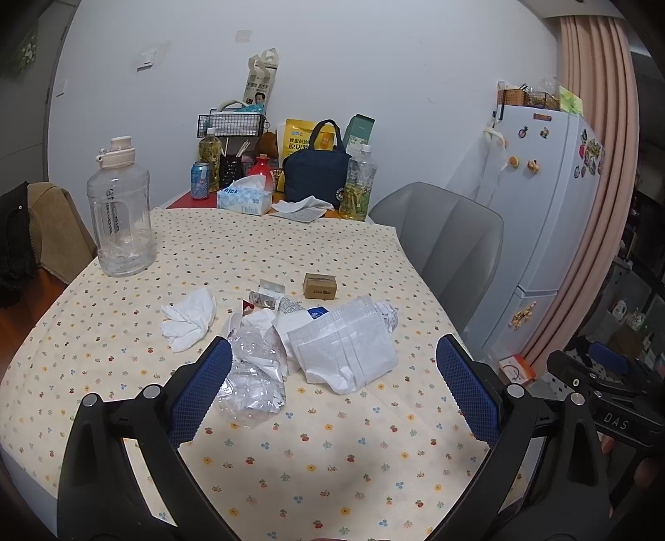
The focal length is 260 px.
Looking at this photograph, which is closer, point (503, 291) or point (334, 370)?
point (334, 370)

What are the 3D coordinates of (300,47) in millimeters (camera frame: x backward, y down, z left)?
(-783, -930, 135)

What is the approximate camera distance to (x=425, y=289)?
475 mm

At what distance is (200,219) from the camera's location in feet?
1.91

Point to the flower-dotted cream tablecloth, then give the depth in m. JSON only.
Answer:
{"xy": [332, 458], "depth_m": 0.181}

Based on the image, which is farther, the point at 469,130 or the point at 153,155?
the point at 469,130

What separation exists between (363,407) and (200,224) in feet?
1.75

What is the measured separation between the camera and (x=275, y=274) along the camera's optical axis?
1.404 feet

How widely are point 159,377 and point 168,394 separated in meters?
0.21

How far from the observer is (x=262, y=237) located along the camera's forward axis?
546 mm

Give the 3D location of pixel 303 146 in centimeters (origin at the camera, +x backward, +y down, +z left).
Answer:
(-86.4, -44.2, 10.5)

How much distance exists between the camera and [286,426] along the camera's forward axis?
203mm

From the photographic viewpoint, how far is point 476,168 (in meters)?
1.14

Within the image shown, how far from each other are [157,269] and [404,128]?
3.687 ft

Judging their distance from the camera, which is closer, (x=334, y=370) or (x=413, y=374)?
(x=334, y=370)

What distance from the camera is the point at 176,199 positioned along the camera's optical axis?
0.71m

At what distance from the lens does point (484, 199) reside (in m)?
1.12

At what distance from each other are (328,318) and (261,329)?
0.318 feet
